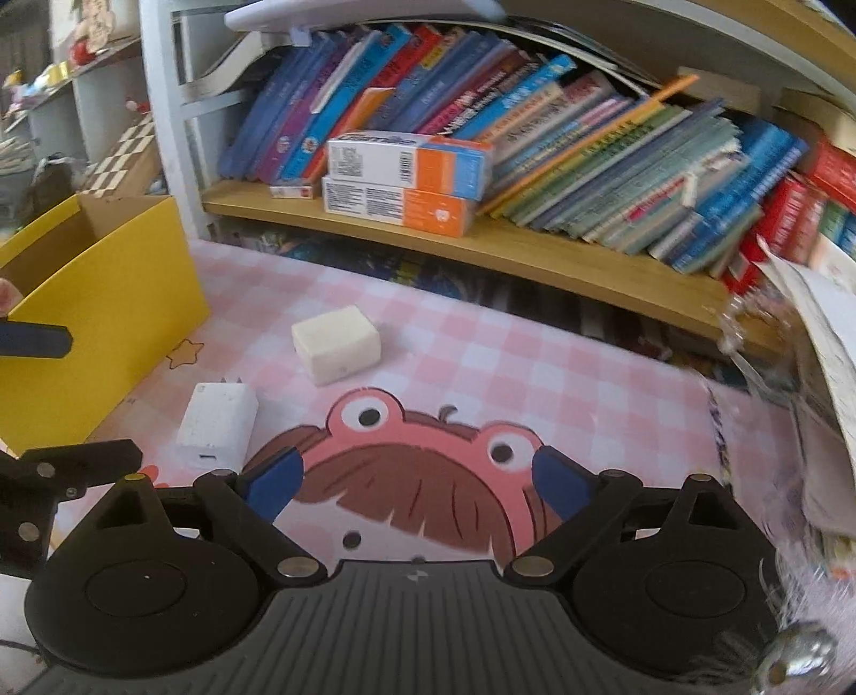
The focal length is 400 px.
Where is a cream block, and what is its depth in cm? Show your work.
Location: (336, 344)
Endpoints: (326, 312), (351, 375)
Span in pixels = √((351 - 326)² + (375 - 312)²) = 68 px
True span ≈ 4.9 cm
Distance = focal length × true span / span in pixels = 400 × 4.9 / 68 = 28.8 cm
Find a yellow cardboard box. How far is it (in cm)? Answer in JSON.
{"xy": [113, 300], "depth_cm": 22.5}
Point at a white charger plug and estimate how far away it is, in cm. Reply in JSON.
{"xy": [218, 425], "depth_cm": 21.4}
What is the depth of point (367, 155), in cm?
32.3
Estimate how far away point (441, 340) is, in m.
0.309
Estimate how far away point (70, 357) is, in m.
0.199
